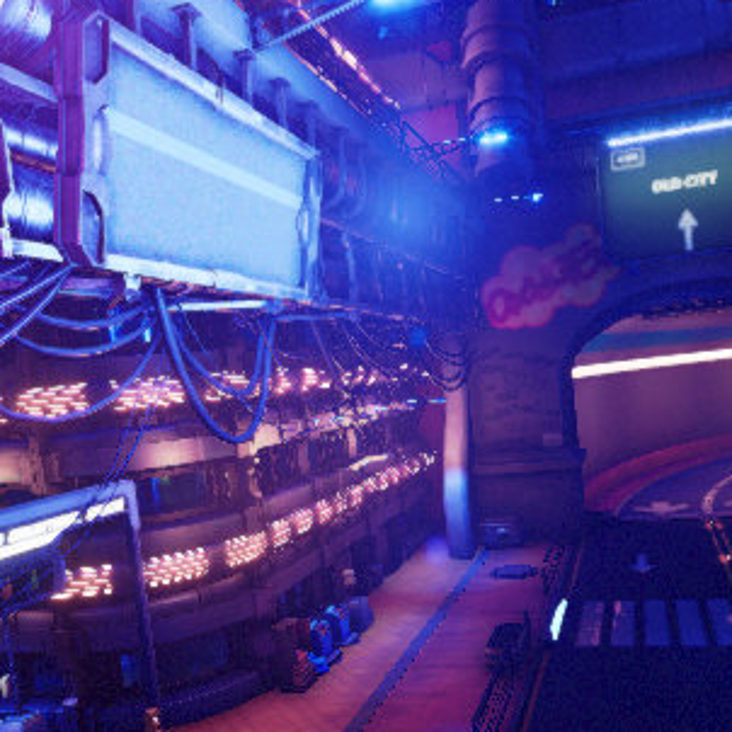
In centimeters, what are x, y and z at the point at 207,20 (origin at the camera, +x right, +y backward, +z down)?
(-261, -1398, -578)

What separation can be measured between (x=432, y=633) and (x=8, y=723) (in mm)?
12722

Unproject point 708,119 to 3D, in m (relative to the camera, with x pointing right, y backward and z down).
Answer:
(16.81, -37.54, -11.80)

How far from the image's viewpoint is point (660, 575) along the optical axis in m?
29.6

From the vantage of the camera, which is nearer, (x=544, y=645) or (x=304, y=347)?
(x=544, y=645)

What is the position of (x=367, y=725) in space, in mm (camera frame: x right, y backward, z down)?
(91, -19201, 9264)

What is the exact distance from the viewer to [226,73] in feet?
50.5

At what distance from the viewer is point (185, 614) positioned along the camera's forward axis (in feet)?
68.9

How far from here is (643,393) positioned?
57488 mm

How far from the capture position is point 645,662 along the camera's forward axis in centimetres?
2126

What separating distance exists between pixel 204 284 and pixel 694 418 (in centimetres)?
5752

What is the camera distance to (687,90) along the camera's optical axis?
37.5 meters

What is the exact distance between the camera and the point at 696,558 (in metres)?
31.4

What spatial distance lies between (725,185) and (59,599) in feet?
103

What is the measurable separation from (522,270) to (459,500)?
11805 mm

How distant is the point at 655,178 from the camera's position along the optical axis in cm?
3552

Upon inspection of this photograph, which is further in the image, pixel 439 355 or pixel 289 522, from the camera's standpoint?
pixel 439 355

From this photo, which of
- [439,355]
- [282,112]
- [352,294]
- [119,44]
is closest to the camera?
[119,44]

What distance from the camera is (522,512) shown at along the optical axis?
37914 mm

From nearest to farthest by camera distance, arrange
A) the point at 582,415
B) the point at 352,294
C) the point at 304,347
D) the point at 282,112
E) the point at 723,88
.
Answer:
the point at 282,112 → the point at 352,294 → the point at 304,347 → the point at 723,88 → the point at 582,415

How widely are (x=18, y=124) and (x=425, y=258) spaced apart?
18808 mm

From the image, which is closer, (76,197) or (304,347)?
(76,197)

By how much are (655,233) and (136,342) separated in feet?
81.0
